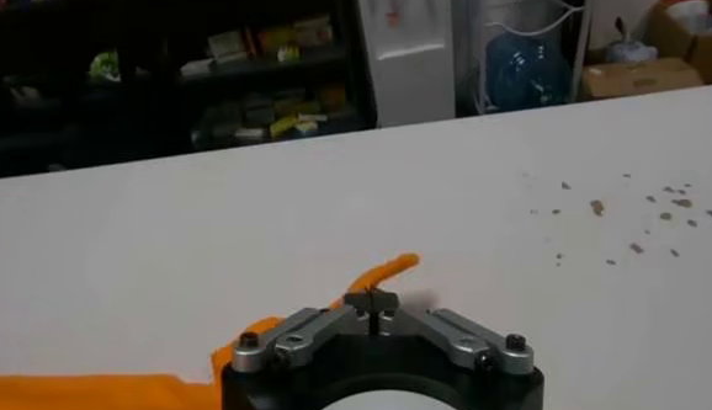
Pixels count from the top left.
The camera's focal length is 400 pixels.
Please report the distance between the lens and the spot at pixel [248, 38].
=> 1.663 metres
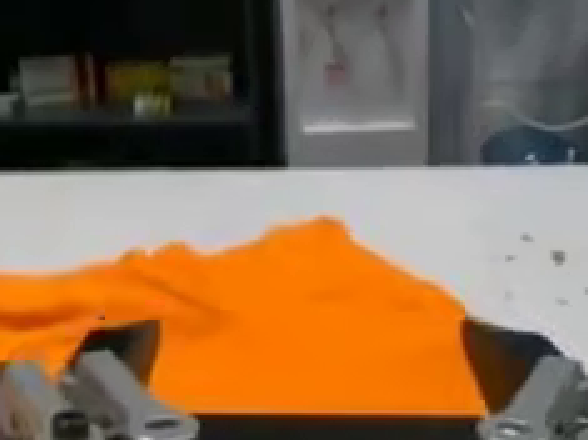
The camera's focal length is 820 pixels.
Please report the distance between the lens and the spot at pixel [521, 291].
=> 0.477 metres
